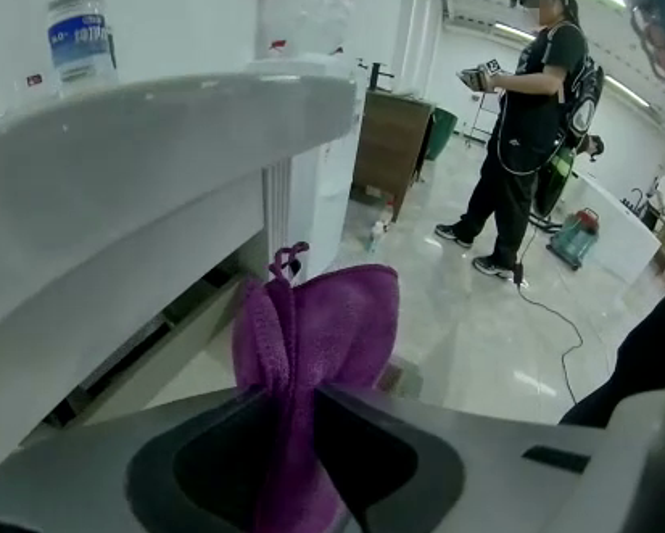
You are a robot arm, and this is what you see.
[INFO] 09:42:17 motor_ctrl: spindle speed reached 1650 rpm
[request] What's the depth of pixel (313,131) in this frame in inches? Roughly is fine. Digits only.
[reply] 6
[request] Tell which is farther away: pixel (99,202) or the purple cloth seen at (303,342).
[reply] purple cloth seen at (303,342)
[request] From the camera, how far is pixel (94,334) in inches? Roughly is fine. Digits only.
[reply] 4
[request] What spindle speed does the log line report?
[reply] The log line reports a spindle speed of 1650 rpm.
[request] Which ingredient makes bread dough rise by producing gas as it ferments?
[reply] Yeast
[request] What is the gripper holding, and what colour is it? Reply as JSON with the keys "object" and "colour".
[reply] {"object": "cloth", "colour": "purple"}
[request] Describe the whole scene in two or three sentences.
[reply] A gripper holds a purple cloth beside a white surface with a blue-labelled bottle on it. Behind it, a person in dark clothes wearing a backpack stands on a shiny pale floor, holding a device. A cable trails across the floor, and a brown cabinet and other items are visible in the bright room.
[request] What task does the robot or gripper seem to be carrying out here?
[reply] It seems to be wiping or cleaning around a white fixture with a cloth.
